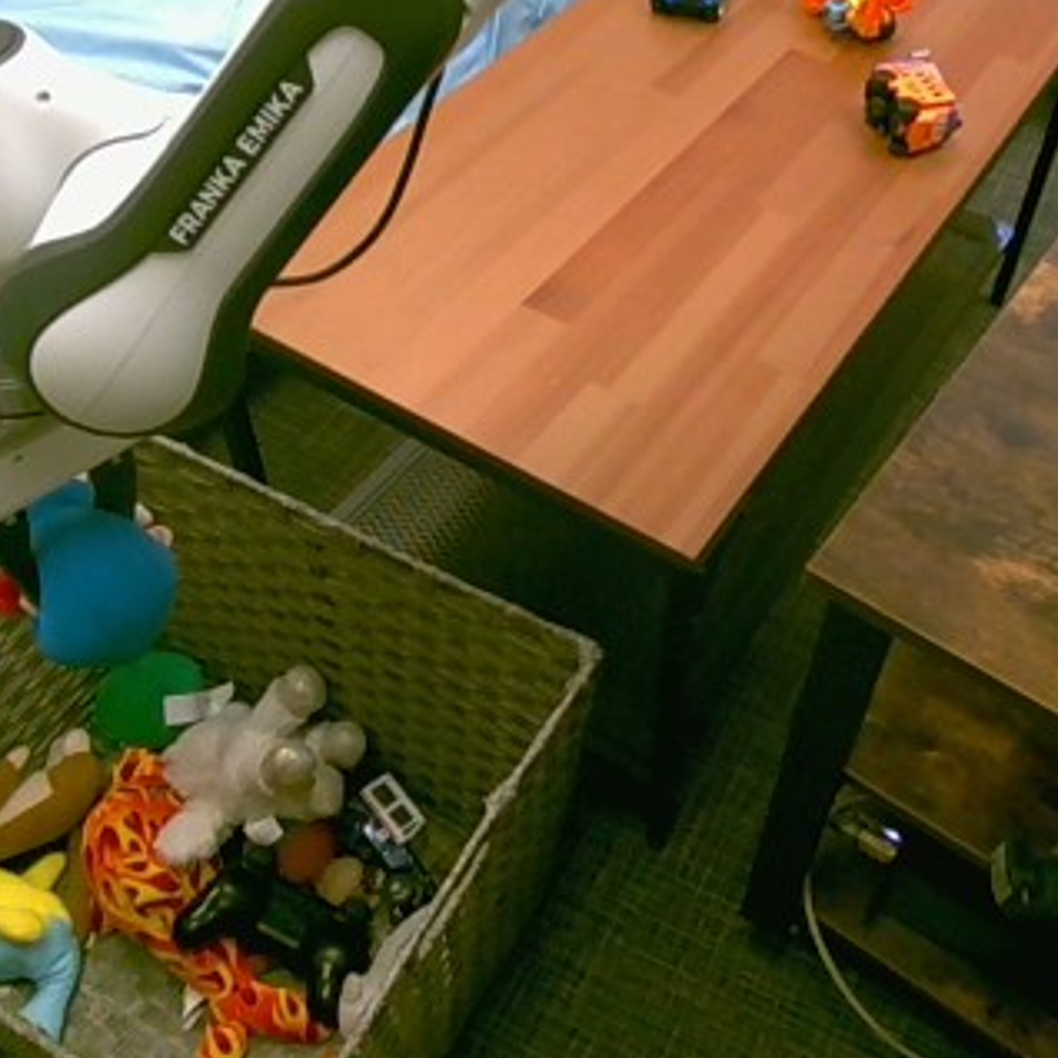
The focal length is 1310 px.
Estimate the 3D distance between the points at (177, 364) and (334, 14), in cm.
15.9
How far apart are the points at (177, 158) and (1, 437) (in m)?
0.260
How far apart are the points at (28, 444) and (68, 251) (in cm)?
21.4
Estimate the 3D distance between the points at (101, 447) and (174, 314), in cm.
24.3
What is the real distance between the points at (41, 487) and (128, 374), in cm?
22.1
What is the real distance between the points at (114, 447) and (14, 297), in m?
0.228
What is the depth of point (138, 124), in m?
0.583
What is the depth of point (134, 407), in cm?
53.6
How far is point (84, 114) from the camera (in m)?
0.575
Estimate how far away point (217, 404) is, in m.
0.558
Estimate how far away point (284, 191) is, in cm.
50.5
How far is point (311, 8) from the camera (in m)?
0.472
